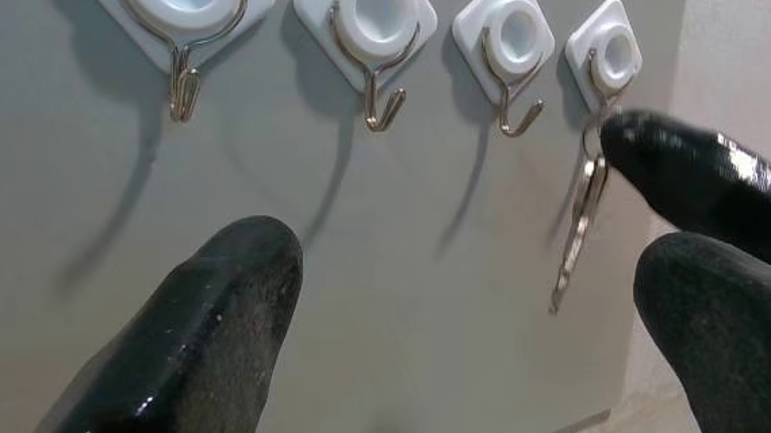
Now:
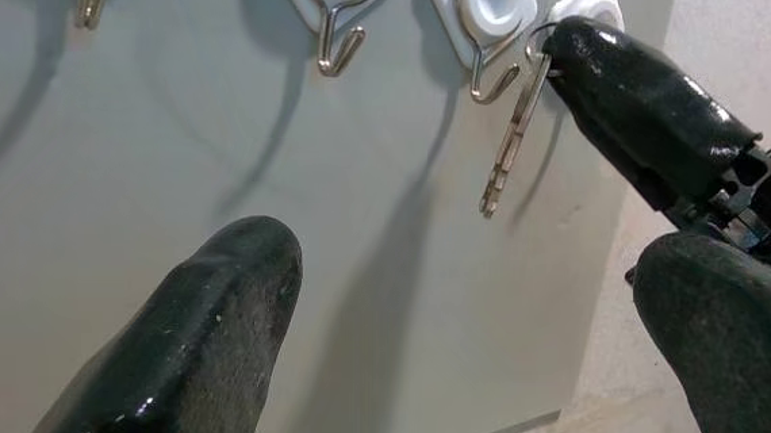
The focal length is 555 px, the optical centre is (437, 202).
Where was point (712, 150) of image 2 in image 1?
moved
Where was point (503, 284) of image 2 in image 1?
[546, 296]
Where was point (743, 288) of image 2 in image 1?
on the gripper
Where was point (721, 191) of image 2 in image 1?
moved
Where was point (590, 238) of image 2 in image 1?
[624, 245]
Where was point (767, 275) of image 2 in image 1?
on the gripper
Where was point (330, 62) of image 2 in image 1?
[377, 120]
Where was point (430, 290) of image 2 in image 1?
[479, 307]
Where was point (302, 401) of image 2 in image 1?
[373, 417]
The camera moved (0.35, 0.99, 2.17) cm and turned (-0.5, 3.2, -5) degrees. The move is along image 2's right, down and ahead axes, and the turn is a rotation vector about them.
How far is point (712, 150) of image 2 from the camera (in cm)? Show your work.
Same point in image 1: it moved, so can't triangulate
Depth by eye ≈ 15.2 cm
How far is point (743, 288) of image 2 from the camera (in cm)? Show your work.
Same point in image 1: it moves with the camera, so can't triangulate
Depth by eye ≈ 7.4 cm
